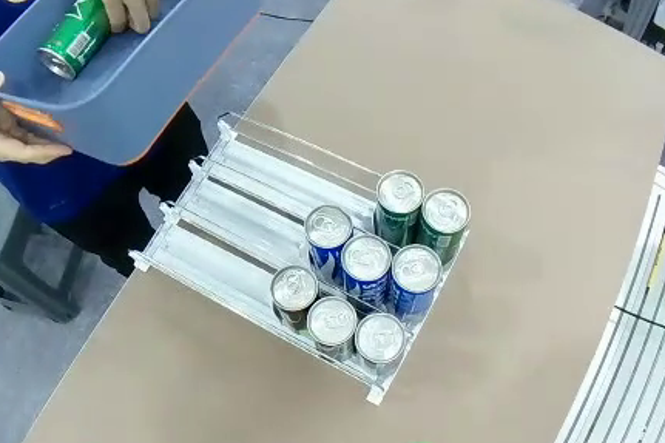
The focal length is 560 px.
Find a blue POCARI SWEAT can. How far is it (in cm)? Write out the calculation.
Pixel: (415, 269)
Edge pixels: (390, 280), (436, 285)
Size in pixels = sqrt((436 - 390)^2 + (285 - 280)^2) = 46 px
Actual size ≈ 4.8 cm
Depth = focal length * actual size / size in pixels = 560 * 4.8 / 46 = 58.4 cm
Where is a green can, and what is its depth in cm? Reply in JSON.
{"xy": [81, 33], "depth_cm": 49.8}
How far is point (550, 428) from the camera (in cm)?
59.8
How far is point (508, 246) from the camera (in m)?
0.675
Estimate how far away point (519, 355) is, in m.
0.632
